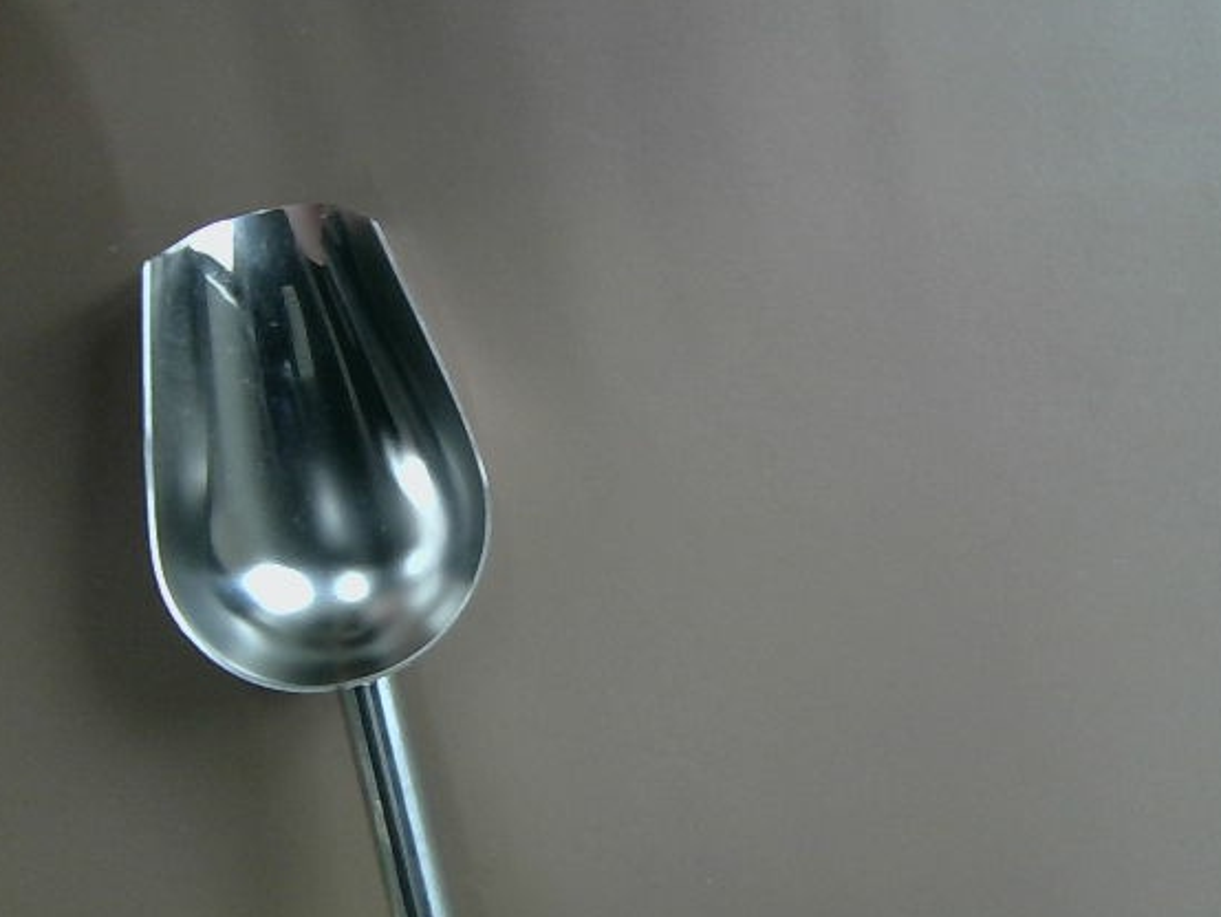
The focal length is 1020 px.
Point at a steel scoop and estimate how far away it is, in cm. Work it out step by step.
Pixel: (318, 490)
Edges: (165, 595), (473, 587)
Size in the image = √((473 - 165)² + (595 - 587)²) = 308 px
Real size ≈ 9.0 cm
Distance = focal length × real size / size in the image = 1020 × 9.0 / 308 = 29.8 cm
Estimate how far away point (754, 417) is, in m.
0.357
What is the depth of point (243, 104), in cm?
31.9
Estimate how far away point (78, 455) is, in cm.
32.6
